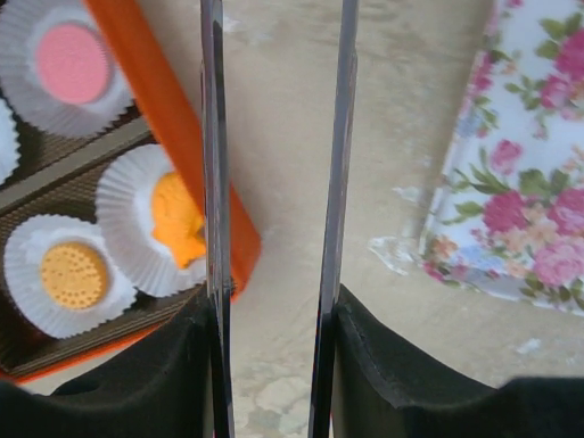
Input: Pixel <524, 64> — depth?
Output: Approx. 27 centimetres.
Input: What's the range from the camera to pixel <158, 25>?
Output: Approx. 28 centimetres.
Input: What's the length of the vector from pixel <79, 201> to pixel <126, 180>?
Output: Approx. 4 centimetres.
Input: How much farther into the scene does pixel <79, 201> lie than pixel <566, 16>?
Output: Approx. 6 centimetres.
